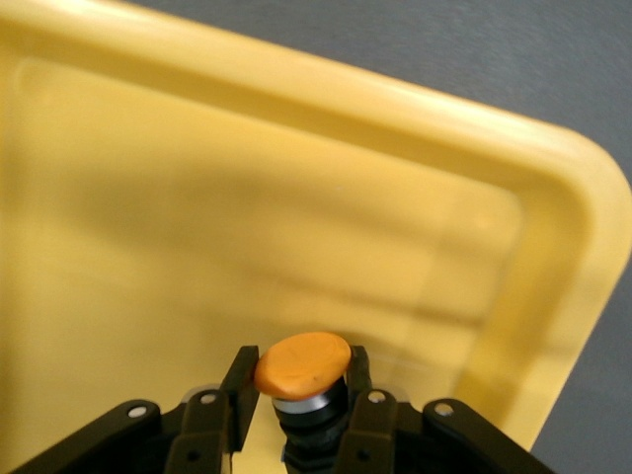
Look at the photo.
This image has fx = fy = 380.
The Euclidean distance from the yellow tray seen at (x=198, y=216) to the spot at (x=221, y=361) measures 7.0 cm.
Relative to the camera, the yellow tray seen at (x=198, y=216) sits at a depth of 16.3 cm.
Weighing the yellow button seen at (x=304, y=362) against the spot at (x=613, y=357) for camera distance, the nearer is the yellow button seen at (x=304, y=362).
